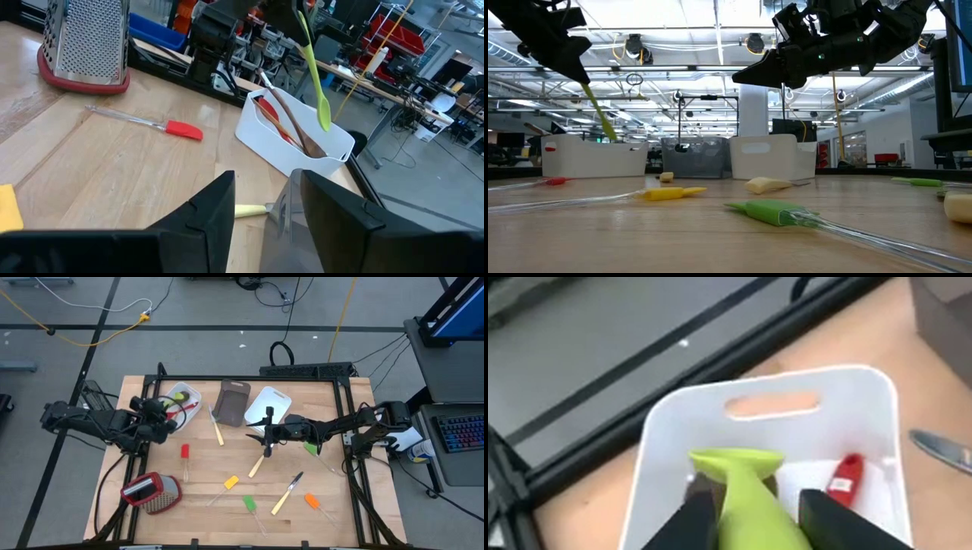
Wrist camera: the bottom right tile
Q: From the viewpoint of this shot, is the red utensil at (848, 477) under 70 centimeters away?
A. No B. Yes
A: B
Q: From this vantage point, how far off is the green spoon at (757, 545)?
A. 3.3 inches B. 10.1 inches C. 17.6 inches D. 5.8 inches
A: A
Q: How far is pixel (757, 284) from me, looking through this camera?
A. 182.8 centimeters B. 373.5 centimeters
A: A
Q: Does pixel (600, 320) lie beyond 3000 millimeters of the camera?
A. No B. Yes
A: A
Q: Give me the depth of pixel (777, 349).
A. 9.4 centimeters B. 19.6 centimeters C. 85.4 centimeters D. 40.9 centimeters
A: D
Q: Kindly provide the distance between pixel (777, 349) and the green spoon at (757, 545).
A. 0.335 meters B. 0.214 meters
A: A
